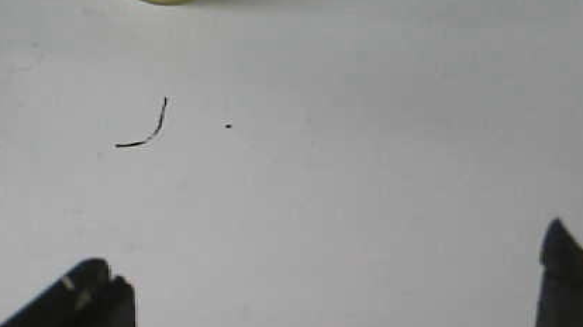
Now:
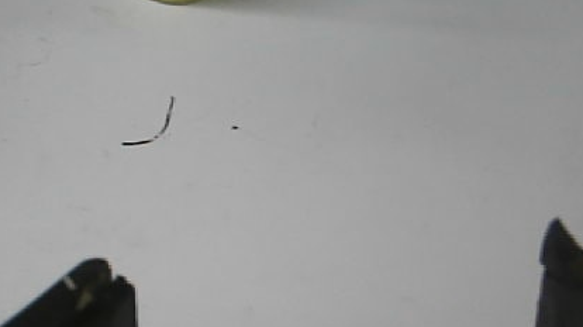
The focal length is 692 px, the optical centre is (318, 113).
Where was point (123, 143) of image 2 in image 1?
[116, 145]
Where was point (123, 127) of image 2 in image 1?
[115, 129]
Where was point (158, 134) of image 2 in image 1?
[151, 135]
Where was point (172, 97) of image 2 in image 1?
[165, 98]
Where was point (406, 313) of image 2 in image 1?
[404, 310]
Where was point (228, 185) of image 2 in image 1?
[223, 185]
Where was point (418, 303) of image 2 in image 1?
[416, 299]
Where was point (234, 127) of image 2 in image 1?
[227, 126]
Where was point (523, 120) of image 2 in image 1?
[519, 112]
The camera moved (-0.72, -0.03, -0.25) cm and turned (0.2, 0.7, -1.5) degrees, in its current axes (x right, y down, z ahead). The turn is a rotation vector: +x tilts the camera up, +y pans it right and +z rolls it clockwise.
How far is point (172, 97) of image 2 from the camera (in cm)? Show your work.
In image 1: (165, 98)
Lens distortion: small
Corrected for the turn = (165, 98) rotated by (-0.2, -0.7, 1.5) degrees = (157, 96)
Disparity in x = 157 - 172 = -15 px
Pixels from centre = 157 - 318 = -161 px
Depth = (focal length * move right - pixels from centre * move ahead) / disparity = (692 * (-0.72) - (-161) * (-0.25)) / (-15) = (-498.24 - 40.25) / (-15) = -538.49 / (-15) = 35.9 cm
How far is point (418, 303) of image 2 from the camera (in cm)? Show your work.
In image 1: (416, 299)
Lens distortion: small
Corrected for the turn = (416, 299) rotated by (-0.2, -0.7, 1.5) degrees = (403, 304)
Disparity in x = 403 - 418 = -15 px
Pixels from centre = 403 - 318 = 85 px
Depth = (focal length * move right - pixels from centre * move ahead) / disparity = (692 * (-0.72) - 85 * (-0.25)) / (-15) = (-498.24 - (-21.25)) / (-15) = -476.99 / (-15) = 31.8 cm
